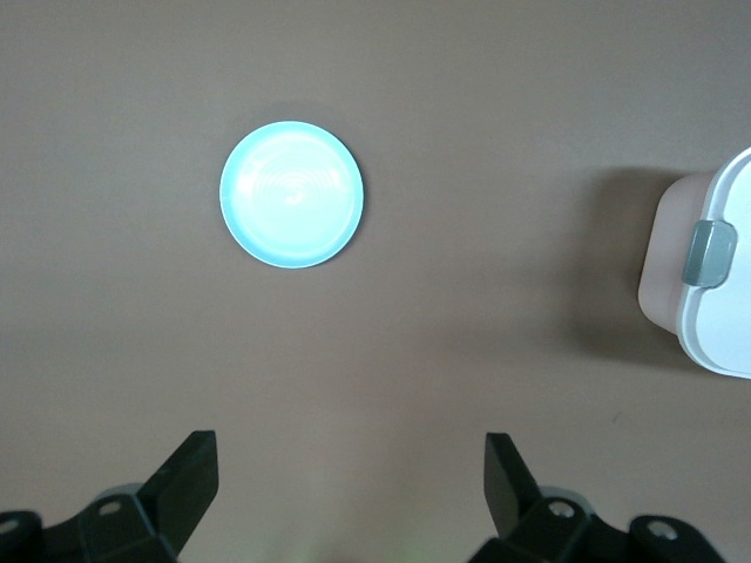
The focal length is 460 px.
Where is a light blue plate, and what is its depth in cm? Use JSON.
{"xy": [290, 188], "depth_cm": 59.0}
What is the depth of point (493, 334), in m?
0.62
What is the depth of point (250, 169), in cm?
58.5
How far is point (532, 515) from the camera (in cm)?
10.4
